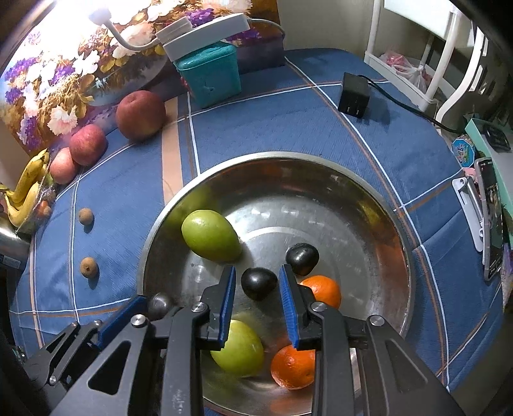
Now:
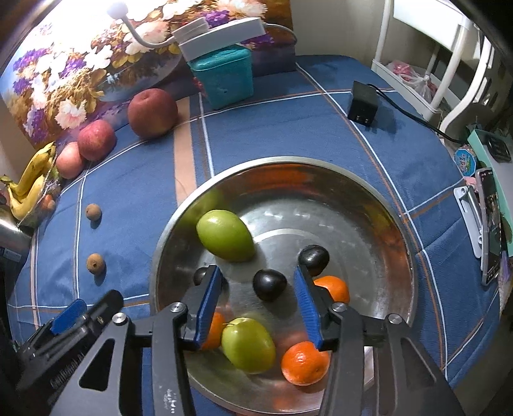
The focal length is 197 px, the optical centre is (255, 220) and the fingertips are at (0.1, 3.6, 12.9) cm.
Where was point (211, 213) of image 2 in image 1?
[195, 213]
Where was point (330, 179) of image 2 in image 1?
[320, 173]
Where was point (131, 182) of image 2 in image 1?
[122, 185]
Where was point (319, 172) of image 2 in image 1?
[308, 167]
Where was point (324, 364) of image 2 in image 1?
[313, 367]
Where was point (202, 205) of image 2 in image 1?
[187, 205]
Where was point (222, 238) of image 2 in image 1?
[205, 238]
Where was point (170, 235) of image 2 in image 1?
[156, 237]
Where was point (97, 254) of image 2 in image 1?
[90, 258]
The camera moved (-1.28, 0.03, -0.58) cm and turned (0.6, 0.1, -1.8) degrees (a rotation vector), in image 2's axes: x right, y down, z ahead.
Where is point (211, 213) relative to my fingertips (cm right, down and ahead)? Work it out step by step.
Match in image 1: (195, 213)
Lens distortion: too large to triangulate
Estimated depth ≈ 16.6 cm
Right of the camera = (x − centre x) × depth ÷ focal length = (211 − 255) × 16.6 ÷ 197 = -3.7 cm
Down from the camera = (y − centre y) × depth ÷ focal length = (213 − 220) × 16.6 ÷ 197 = -0.6 cm
From the fingertips = (right, down, depth) − fingertips = (-3.7, -0.6, 16.6) − (0.1, 3.6, 12.9) = (-3.8, -4.2, 3.7) cm
Would closing now pinch that exact spot? no
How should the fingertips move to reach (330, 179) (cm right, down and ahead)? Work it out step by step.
Match in image 1: (320, 173)
Lens distortion: too large to triangulate
Estimated depth ≈ 17.3 cm
Right of the camera ≈ 7.1 cm
Down from the camera ≈ -3.9 cm
From the fingertips = (right, down, depth) − fingertips = (7.1, -3.9, 17.3) − (0.1, 3.6, 12.9) = (7.0, -7.5, 4.4) cm
Would closing now pinch that exact spot? no
